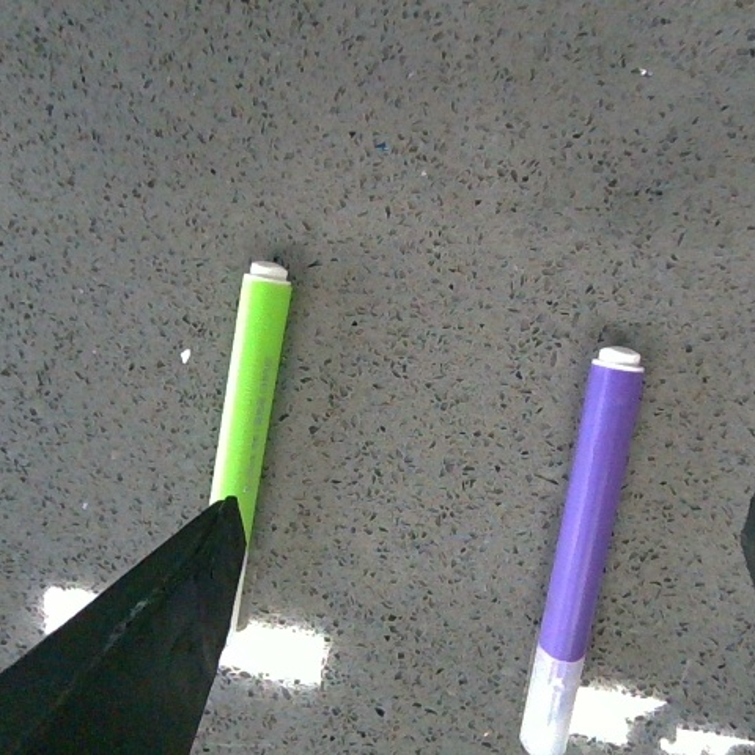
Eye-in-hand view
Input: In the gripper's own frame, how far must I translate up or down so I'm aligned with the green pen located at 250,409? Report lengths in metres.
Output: down: 0.035 m
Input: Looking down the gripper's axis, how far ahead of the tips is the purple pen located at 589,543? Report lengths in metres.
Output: roughly 0.063 m
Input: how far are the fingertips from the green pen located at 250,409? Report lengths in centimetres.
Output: roughly 11.6 cm
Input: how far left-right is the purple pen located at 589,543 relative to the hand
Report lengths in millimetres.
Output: right: 40 mm
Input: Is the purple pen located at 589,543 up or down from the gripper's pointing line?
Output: down
